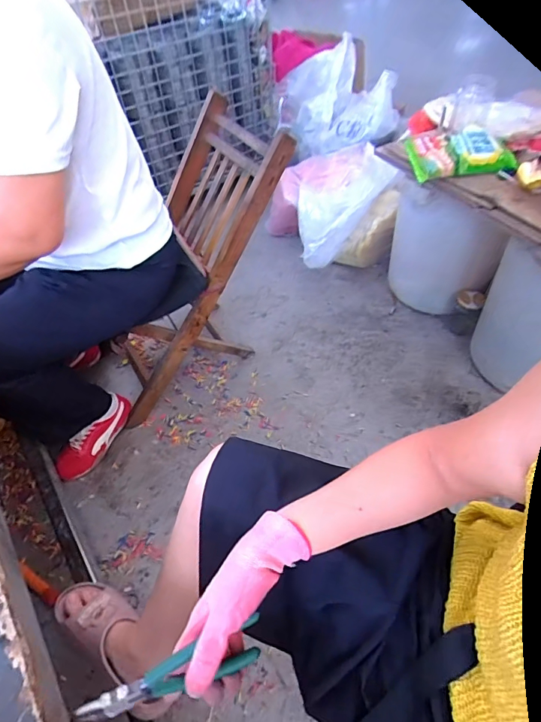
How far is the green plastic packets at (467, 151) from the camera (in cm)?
100.1
